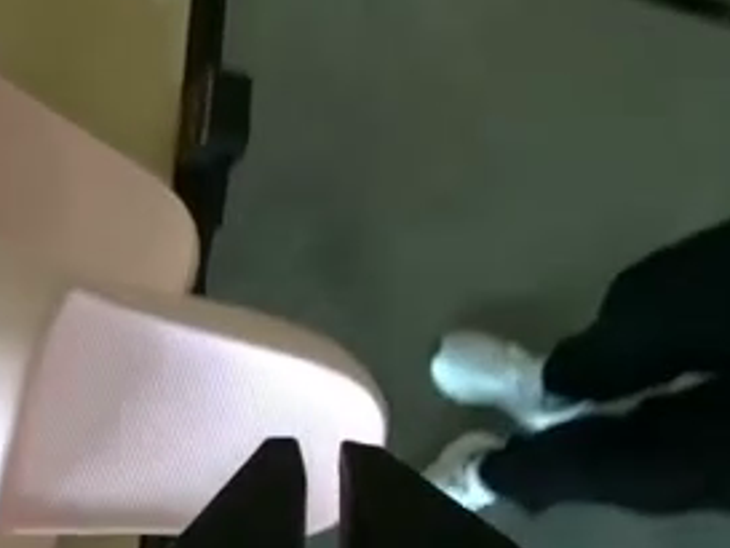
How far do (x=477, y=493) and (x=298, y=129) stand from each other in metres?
0.666

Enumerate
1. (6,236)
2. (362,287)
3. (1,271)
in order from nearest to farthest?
(1,271) → (6,236) → (362,287)

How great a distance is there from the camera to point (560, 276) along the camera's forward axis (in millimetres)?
1690

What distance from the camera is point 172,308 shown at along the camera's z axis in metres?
0.250

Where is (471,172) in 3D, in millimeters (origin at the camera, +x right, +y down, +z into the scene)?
(190, -184, 1650)

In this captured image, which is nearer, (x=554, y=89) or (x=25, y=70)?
(x=25, y=70)

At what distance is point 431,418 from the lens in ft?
4.884

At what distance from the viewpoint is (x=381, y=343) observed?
1.477 meters

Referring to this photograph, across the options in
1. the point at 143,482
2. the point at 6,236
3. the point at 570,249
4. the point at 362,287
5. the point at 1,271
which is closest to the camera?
the point at 1,271

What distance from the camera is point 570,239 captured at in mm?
1722

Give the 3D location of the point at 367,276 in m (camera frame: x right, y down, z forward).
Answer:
(0.000, 0.007, 1.495)

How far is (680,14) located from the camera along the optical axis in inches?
79.77

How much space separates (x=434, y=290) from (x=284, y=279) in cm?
28.5

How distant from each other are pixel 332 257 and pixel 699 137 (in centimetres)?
93.2

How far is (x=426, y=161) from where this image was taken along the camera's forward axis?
1609mm

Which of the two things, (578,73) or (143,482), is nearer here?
(143,482)

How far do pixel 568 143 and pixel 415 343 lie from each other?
1.822ft

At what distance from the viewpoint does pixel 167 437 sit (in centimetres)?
26.6

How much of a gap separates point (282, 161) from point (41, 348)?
126.7cm

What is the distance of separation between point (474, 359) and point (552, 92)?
0.626 m

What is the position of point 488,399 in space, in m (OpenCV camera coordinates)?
(0.200, 0.211, 1.467)

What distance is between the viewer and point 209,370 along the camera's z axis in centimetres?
25.8

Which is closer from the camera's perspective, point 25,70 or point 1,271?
point 1,271
